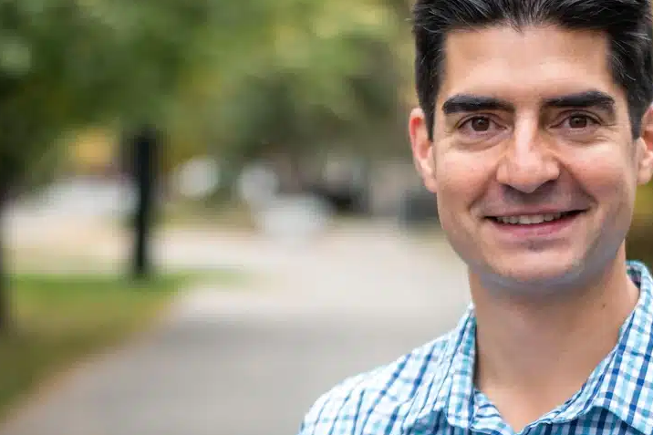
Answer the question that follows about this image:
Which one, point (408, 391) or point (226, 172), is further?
point (226, 172)

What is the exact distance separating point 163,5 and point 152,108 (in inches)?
142

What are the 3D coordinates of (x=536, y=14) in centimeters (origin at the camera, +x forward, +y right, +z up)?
(193, 25, 24)

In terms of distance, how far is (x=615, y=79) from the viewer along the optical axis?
1963 millimetres

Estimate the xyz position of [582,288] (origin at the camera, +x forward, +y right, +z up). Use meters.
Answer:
(2.01, 0.32, -0.09)

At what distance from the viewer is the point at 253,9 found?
471 inches

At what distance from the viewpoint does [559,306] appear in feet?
6.63

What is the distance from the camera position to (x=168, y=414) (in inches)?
492

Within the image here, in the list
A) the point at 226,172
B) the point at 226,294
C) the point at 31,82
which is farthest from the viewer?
the point at 226,172

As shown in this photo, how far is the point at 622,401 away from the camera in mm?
1906

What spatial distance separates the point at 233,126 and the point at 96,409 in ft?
110

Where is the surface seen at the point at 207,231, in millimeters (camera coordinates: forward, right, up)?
(45097, -3328, -388)

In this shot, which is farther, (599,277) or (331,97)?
(331,97)

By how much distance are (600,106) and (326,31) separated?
39.8 feet

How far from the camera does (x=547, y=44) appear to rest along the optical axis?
1.94m

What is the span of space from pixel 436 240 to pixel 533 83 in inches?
1548

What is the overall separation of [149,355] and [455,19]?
14.6 metres

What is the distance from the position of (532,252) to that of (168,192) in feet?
201

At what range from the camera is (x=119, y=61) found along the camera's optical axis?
10.6 m

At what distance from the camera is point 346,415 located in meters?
2.17

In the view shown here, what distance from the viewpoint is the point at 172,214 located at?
52.9 metres

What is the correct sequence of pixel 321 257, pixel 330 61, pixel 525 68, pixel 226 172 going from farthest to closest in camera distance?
pixel 226 172, pixel 321 257, pixel 330 61, pixel 525 68
